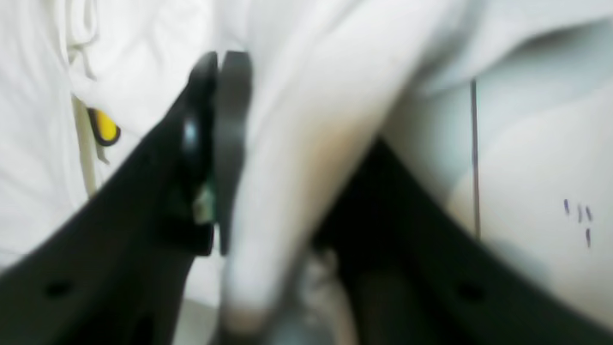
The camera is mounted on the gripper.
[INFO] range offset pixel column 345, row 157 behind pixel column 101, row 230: 21 millimetres
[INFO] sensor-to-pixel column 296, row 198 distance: 86 millimetres
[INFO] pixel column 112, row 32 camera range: 243 millimetres
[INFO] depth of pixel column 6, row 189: 272 millimetres
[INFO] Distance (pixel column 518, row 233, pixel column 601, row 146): 45 millimetres
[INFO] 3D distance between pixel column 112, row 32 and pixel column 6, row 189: 119 millimetres
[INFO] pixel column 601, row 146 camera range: 185 millimetres
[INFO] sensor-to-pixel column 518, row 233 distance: 199 millimetres
